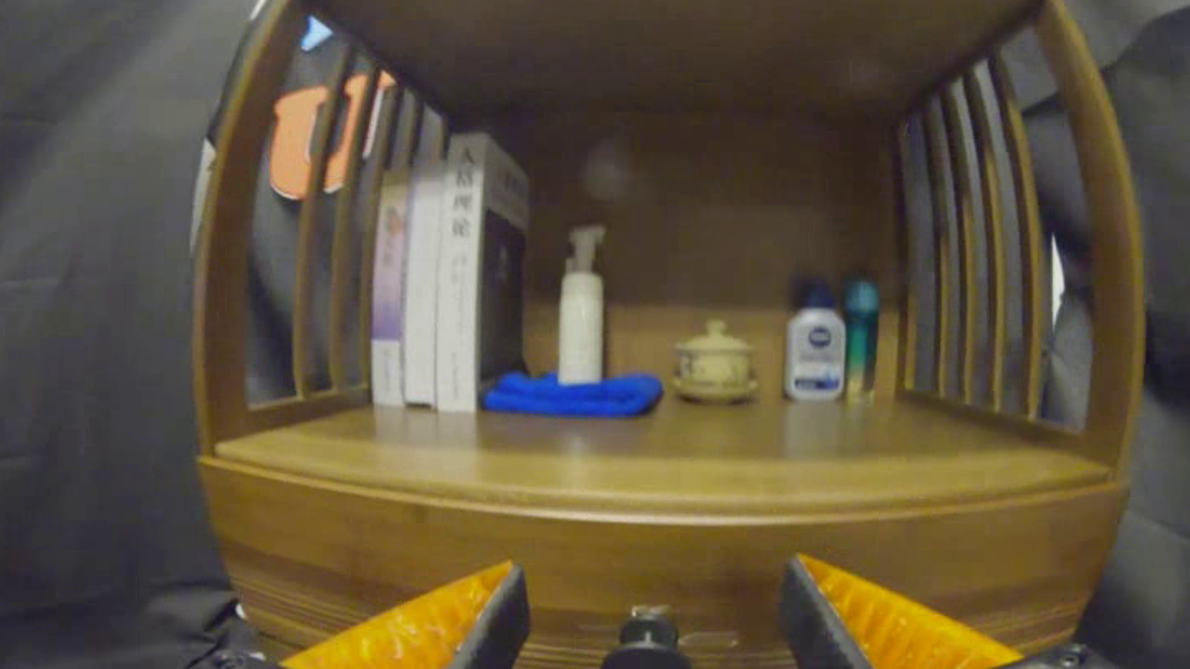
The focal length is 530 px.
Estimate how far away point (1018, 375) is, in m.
0.345
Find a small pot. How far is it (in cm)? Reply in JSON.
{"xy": [710, 378], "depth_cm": 50.1}
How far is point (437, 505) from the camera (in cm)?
22.6
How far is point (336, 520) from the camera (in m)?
0.228
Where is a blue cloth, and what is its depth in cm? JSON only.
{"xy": [527, 394], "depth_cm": 43.5}
